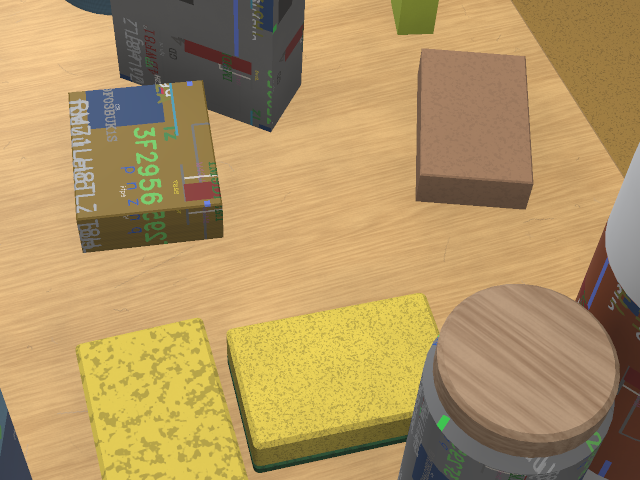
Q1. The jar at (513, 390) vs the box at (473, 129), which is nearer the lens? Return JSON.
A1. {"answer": "jar"}

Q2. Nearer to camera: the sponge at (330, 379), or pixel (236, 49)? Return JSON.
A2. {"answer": "sponge at (330, 379)"}

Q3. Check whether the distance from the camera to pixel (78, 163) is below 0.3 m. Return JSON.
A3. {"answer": false}

